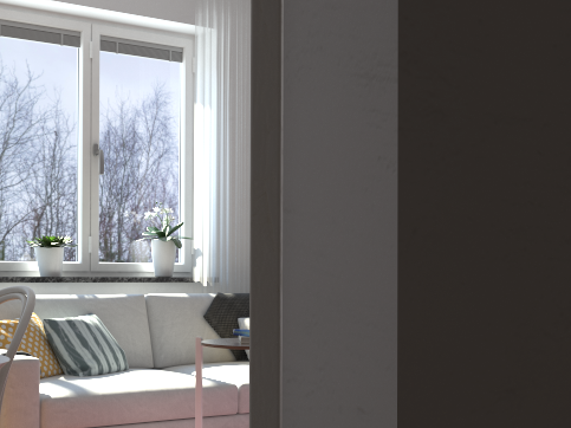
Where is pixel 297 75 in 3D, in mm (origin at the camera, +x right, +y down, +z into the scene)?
(7, -87, 665)

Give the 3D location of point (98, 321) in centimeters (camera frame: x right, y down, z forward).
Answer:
(-94, 54, 522)

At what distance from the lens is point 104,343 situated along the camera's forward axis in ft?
16.7

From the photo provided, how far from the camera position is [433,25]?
0.62 metres

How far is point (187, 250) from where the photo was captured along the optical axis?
6476mm

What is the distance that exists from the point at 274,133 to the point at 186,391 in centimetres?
424

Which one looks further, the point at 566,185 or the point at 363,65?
the point at 566,185

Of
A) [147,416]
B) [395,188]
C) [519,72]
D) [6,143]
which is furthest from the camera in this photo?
[6,143]

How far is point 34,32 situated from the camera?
19.3ft

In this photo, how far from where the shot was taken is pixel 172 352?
562cm

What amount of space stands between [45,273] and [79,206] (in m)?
0.53

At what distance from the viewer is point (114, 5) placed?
19.6ft

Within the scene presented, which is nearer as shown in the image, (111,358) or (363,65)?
(363,65)

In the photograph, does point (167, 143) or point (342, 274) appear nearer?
point (342, 274)

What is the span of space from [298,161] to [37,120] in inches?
214

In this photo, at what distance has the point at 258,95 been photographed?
2.23ft

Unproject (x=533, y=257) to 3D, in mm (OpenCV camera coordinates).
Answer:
(155, 27, 671)

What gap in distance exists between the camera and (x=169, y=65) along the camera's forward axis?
6.50 meters

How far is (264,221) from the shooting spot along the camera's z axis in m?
0.67

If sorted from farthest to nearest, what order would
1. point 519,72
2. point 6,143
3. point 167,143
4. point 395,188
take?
point 167,143
point 6,143
point 519,72
point 395,188

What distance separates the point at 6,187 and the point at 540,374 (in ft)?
17.6

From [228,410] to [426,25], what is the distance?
447 cm

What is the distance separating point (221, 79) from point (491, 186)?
5.75 metres
